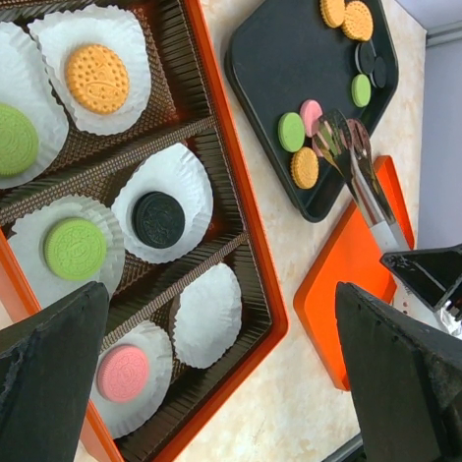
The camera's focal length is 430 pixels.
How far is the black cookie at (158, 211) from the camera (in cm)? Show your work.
True size ≈ 4.5 cm
Edges: (158, 192), (158, 248)
Apparent size = 248 − 192 = 56 px
Depth = focal length × true size / apparent size = 430 × 4.5 / 56 = 34.6 cm
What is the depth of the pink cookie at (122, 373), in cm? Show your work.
True size ≈ 4.4 cm
Edges: (116, 401), (130, 345)
Apparent size = √((130 − 116)² + (401 − 345)²) = 58 px
Depth = focal length × true size / apparent size = 430 × 4.4 / 58 = 32.6 cm
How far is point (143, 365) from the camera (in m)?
0.340
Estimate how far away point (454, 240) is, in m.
0.848
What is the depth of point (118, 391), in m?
0.327
